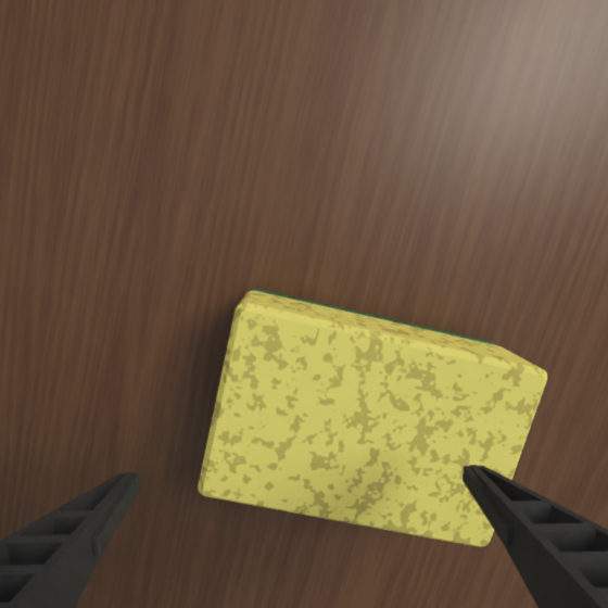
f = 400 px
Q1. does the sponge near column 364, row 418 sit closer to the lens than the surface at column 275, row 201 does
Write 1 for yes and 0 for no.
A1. 1

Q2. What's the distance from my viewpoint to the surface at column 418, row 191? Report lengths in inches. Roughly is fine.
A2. Estimated at 6 inches.

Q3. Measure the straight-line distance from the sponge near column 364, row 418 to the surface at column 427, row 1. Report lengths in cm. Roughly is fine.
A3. Just about 15 centimeters.

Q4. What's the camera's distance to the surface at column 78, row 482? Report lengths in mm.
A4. Approximately 170 millimeters.

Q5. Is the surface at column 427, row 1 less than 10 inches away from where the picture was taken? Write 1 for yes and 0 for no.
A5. 1

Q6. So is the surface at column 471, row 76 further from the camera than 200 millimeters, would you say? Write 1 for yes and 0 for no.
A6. 0

